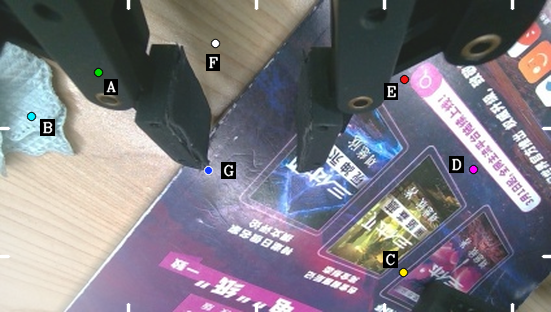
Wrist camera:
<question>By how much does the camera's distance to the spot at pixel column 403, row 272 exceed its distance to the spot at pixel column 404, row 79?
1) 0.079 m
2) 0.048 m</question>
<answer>2</answer>
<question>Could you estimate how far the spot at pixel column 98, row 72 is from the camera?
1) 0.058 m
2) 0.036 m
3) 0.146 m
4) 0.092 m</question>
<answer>1</answer>
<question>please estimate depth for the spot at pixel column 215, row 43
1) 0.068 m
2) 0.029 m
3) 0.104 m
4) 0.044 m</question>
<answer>3</answer>
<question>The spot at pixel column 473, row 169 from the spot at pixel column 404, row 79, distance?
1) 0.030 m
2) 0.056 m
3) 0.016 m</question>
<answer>2</answer>
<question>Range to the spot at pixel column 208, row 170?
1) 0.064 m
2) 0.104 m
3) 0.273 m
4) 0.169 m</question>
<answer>2</answer>
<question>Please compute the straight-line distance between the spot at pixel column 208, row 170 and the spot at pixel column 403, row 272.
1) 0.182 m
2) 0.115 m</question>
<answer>2</answer>
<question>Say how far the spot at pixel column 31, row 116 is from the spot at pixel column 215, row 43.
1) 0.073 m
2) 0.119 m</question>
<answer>1</answer>
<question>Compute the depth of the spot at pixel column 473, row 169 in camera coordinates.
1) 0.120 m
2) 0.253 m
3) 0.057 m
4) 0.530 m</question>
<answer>1</answer>
